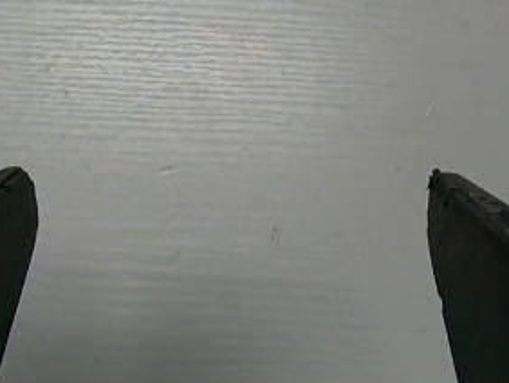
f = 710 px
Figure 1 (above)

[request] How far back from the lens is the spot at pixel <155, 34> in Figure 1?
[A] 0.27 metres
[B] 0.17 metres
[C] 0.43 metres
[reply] A
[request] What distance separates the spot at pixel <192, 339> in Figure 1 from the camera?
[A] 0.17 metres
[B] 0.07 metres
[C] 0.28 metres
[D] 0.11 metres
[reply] C
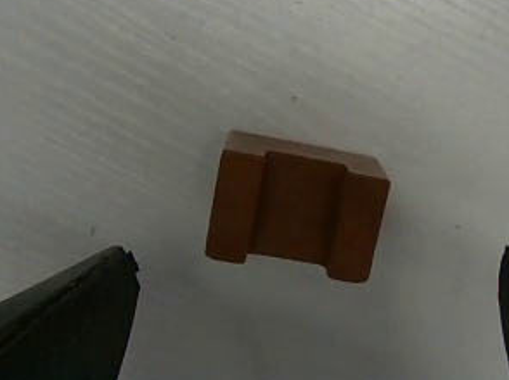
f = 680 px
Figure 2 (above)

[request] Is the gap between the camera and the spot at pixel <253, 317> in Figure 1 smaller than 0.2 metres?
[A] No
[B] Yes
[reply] A
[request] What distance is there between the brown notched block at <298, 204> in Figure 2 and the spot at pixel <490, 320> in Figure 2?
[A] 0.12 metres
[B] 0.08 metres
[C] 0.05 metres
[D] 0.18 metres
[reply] B
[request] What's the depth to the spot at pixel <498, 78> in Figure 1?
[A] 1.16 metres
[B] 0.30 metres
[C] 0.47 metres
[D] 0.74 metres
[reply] B
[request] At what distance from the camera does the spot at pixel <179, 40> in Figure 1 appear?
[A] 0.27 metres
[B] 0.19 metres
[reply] A
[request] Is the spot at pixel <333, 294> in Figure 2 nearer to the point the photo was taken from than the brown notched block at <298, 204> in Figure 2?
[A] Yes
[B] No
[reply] B
